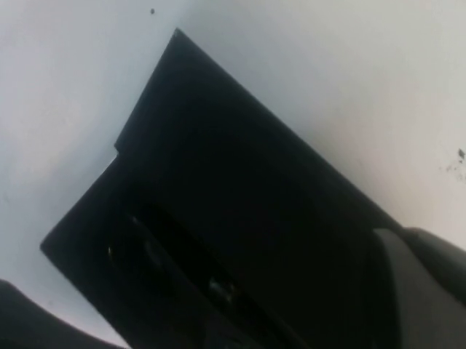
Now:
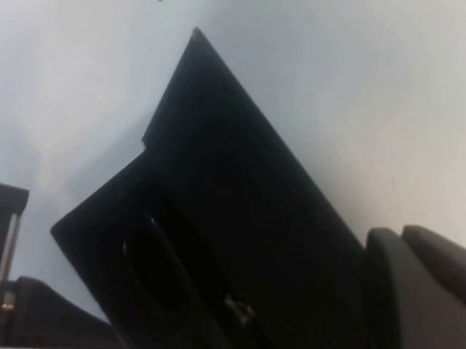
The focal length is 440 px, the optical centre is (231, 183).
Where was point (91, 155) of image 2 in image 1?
[87, 160]
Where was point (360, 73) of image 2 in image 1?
[329, 77]
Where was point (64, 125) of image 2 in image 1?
[61, 134]
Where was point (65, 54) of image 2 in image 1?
[62, 70]
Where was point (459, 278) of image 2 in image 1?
on the gripper
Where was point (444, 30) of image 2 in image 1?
[397, 39]
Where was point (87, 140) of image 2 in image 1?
[83, 147]
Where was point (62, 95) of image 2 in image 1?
[59, 107]
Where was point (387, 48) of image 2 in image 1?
[350, 55]
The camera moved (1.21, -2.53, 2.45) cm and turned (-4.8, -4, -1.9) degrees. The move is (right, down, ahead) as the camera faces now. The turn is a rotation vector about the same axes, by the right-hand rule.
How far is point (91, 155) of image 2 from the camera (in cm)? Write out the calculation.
In image 1: (87, 160)
Lens distortion: small
Without the rotation = (87, 160) rotated by (4.8, 4, 1.9) degrees = (121, 119)
Shift in y = 119 − 155 = -36 px
Pixels from centre = 119 − 183 = -64 px
Depth = (focal length × move down − pixels from centre × move ahead) / shift = (440 × (-2.53) − (-64) × 2.45) / (-36) = (-1113.2 − (-156.8)) / (-36) = -956.4 / (-36) = 26.6 cm
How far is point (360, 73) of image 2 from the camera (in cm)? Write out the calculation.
In image 1: (329, 77)
Lens distortion: small
Without the rotation = (329, 77) rotated by (4.8, 4, 1.9) degrees = (369, 39)
Shift in y = 39 − 73 = -34 px
Pixels from centre = 39 − 183 = -144 px
Depth = (focal length × move down − pixels from centre × move ahead) / shift = (440 × (-2.53) − (-144) × 2.45) / (-34) = (-1113.2 − (-352.8)) / (-34) = -760.4 / (-34) = 22.4 cm
